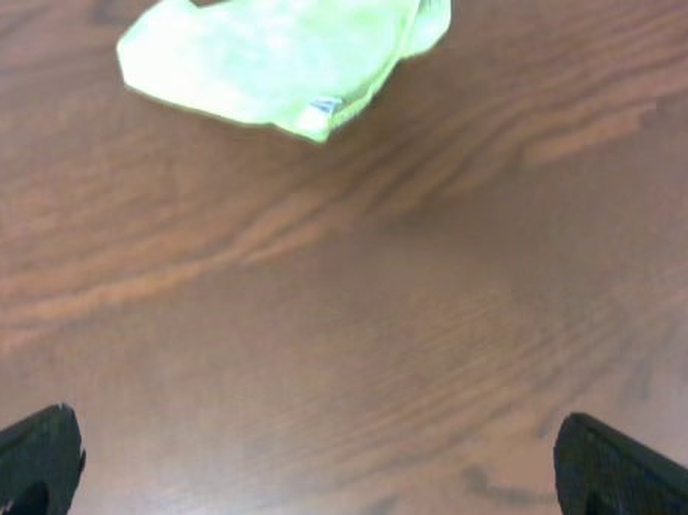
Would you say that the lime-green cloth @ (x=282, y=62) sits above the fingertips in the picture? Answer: Yes.
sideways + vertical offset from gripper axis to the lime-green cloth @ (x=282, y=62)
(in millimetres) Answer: 27 mm left, 60 mm up.
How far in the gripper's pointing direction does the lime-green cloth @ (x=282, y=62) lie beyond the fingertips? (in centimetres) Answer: ~33.9 cm.
